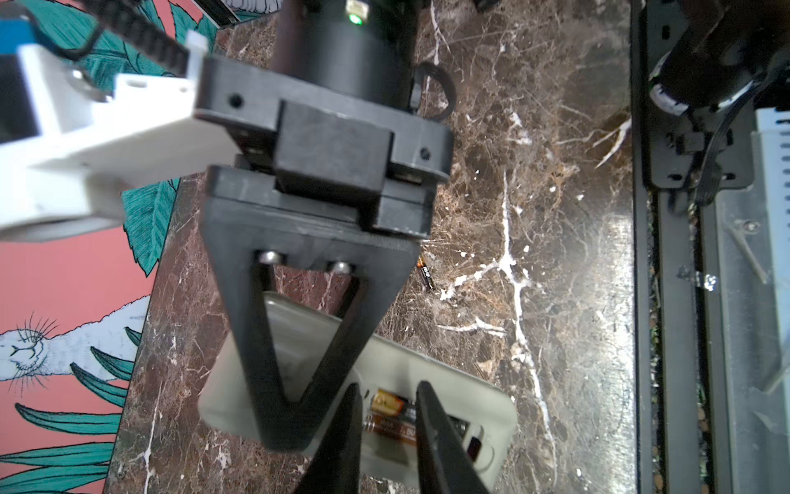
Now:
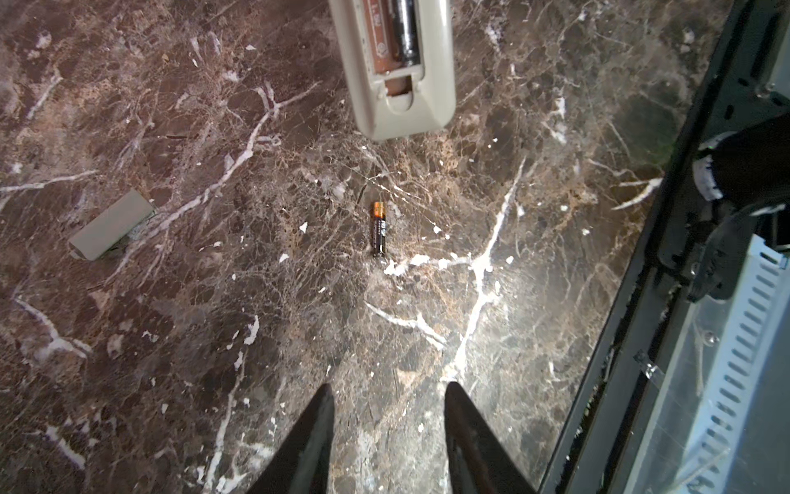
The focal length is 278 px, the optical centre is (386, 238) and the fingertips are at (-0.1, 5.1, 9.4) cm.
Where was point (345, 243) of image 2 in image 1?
[408, 292]
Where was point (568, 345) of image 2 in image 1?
[607, 291]
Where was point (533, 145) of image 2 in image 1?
[507, 158]
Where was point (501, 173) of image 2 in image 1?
[492, 191]
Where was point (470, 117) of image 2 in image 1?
[453, 167]
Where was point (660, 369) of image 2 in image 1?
[713, 275]
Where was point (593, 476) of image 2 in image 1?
[689, 391]
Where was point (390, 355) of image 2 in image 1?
[468, 354]
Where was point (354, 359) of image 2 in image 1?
[445, 367]
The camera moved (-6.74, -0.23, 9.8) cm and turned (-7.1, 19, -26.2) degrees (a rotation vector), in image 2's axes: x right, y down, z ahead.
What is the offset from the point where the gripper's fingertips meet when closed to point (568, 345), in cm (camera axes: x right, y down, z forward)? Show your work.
Same point in image 1: (607, 291)
Lens distortion: small
Corrected for the turn = (607, 291) rotated by (7.1, -19, 26.2) degrees = (454, 308)
Shift in x = 454 - 568 = -114 px
Pixels from centre = 454 - 386 = 68 px
Depth = (focal length × move right - pixels from centre × move ahead) / shift = (278 × (-6.74) - 68 × 9.8) / (-114) = (-1873.72 - 666.4) / (-114) = -2540.12 / (-114) = 22.3 cm
Right of the camera ≈ 14.6 cm
Down from the camera ≈ 8.0 cm
Offset = (right, down, depth) - fingertips = (14.6, 8.0, 22.3) - (-0.1, 5.1, 9.4) = (14.7, 2.9, 12.9) cm
Between the fingers? no
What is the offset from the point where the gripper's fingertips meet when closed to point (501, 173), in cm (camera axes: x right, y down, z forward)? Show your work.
Same point in image 1: (492, 191)
Lens distortion: small
Corrected for the turn = (492, 191) rotated by (7.1, -19, 26.2) degrees = (416, 190)
Shift in x = 416 - 501 = -85 px
Pixels from centre = 416 - 386 = 30 px
Depth = (focal length × move right - pixels from centre × move ahead) / shift = (278 × (-6.74) - 30 × 9.8) / (-85) = (-1873.72 - 294) / (-85) = -2167.72 / (-85) = 25.5 cm
Right of the camera ≈ 10.5 cm
Down from the camera ≈ -5.6 cm
Offset = (right, down, depth) - fingertips = (10.5, -5.6, 25.5) - (-0.1, 5.1, 9.4) = (10.6, -10.7, 16.1) cm
Between the fingers? no
